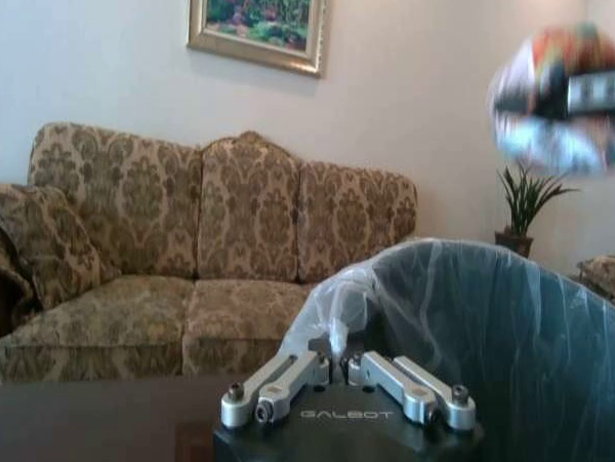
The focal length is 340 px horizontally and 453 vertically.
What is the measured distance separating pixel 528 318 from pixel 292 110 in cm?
197.6

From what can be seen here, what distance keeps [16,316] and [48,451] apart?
0.734 m

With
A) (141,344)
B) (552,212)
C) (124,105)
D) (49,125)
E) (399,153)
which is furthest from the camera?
(552,212)

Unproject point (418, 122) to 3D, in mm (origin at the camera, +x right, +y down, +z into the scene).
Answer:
(793, -579, 2354)

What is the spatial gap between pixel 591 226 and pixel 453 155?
4.215 feet

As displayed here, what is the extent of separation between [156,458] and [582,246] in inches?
130.33

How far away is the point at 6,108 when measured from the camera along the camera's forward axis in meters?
1.761

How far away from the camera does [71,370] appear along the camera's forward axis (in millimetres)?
1072

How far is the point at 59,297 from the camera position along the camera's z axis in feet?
3.977

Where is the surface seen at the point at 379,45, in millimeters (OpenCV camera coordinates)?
(486, -932, 2229)

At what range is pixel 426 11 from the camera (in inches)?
90.29

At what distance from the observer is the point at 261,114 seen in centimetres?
208.2

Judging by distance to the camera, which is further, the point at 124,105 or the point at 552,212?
the point at 552,212

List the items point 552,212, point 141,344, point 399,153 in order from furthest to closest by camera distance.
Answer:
point 552,212, point 399,153, point 141,344

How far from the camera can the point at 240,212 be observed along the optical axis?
5.867 ft

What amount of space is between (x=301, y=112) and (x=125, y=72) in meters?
1.008

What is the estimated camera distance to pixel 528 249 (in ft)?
7.519

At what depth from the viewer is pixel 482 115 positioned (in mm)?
2432

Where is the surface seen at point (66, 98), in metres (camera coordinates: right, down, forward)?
(-1.285, -0.530, 1.818)

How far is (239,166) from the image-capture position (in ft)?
5.934

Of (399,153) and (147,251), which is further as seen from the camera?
(399,153)

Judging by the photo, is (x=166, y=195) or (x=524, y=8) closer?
(x=166, y=195)

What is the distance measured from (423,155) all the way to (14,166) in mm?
2446
